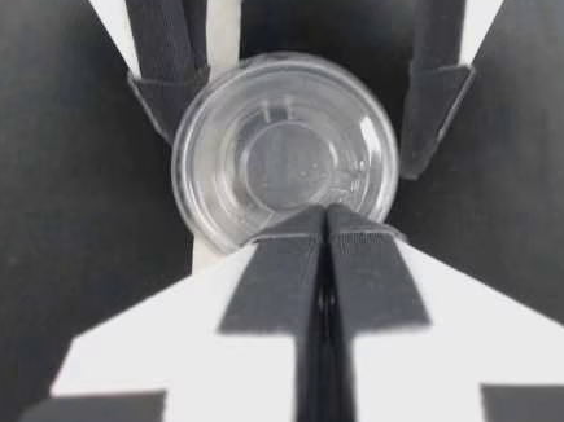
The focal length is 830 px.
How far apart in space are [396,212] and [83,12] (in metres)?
0.097

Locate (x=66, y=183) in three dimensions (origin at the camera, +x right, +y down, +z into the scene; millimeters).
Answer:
(-51, -7, 200)

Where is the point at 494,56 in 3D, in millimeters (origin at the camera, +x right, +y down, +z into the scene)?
(55, -41, 212)

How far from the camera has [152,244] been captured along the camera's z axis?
0.638 ft

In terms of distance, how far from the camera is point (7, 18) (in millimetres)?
218

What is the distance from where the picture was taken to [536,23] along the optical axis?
0.216 metres

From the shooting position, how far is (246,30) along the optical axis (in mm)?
215

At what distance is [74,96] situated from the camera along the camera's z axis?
0.685ft

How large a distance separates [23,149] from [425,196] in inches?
3.85

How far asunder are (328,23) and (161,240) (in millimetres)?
72

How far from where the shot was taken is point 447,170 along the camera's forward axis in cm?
20.1

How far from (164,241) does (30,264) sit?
3.0cm

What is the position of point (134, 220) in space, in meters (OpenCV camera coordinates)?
(-0.035, 0.002, 0.197)

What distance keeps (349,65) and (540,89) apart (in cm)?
5.0

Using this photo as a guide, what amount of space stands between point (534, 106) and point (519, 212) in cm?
3.0

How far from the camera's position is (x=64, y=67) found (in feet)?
0.696

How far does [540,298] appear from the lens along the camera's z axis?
189 millimetres

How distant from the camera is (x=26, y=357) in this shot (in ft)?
0.609
